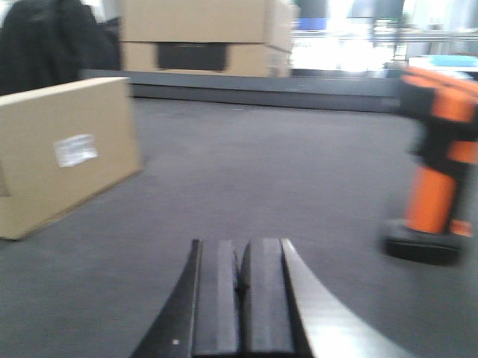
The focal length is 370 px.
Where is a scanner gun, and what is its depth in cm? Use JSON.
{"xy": [438, 168], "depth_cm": 33.0}
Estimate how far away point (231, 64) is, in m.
1.064
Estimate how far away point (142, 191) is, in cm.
55.0
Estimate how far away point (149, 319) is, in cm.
30.9
